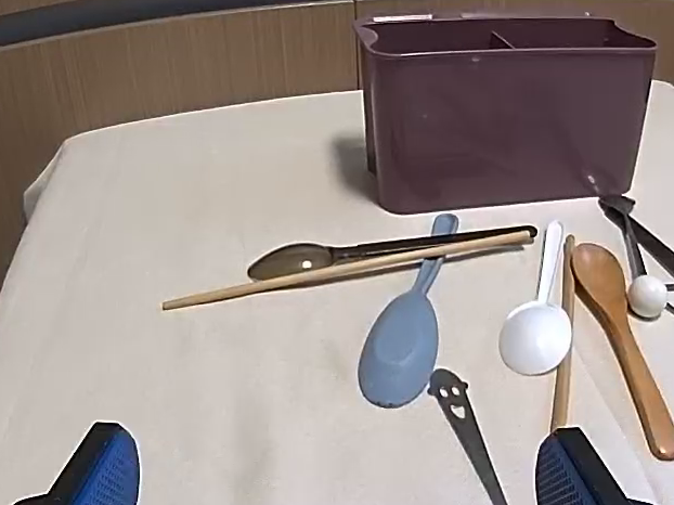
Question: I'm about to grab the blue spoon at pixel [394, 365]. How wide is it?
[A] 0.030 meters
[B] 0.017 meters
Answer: A

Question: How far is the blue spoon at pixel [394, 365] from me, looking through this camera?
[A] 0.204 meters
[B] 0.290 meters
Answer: B

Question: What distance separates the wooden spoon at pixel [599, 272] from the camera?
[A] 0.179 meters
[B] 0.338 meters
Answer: B

